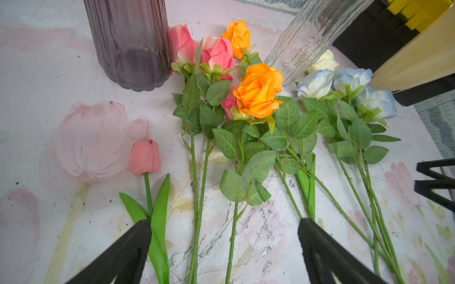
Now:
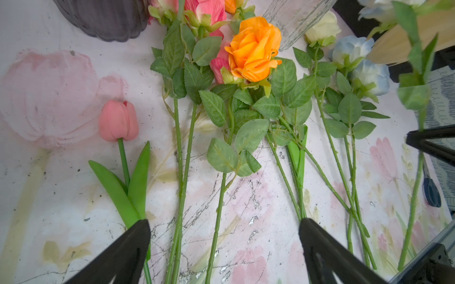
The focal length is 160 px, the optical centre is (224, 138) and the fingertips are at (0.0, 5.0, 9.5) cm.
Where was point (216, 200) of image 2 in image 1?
[229, 229]
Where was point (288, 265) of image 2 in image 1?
out of view
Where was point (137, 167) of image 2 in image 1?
[158, 197]
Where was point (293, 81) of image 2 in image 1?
[297, 115]
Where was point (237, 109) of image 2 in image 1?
[246, 142]
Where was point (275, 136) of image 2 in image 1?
[283, 165]
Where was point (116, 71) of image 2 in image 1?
[144, 114]
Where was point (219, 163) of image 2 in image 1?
[231, 193]
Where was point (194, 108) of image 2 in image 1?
[208, 142]
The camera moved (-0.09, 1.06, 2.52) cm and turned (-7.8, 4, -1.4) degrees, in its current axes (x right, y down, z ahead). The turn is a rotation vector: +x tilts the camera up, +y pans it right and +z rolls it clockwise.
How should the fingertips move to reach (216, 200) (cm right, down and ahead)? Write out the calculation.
Match in image 1: (229, 229)
Lens distortion: small
With the camera's turn undone = (229, 229) rotated by (7.8, -4, 1.4) degrees = (216, 202)
Disparity in y = 202 - 200 = 2 px, too small to triangulate
Depth by eye ≈ 22.0 cm
Right of the camera ≈ -1.1 cm
Down from the camera ≈ 8.0 cm
Offset = (right, down, depth) - fingertips = (-1.1, 8.0, 22.0) - (0.0, 5.0, 9.5) = (-1.1, 3.0, 12.5) cm
Between the fingers? no
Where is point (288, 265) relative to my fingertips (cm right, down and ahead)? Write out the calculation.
Match in image 1: out of view, so can't triangulate
Depth by eye ≈ 24.0 cm
Right of the camera ≈ 9.6 cm
Down from the camera ≈ 18.0 cm
Offset = (right, down, depth) - fingertips = (9.6, 18.0, 24.0) - (0.0, 5.0, 9.5) = (9.6, 13.0, 14.5) cm
Between the fingers? no
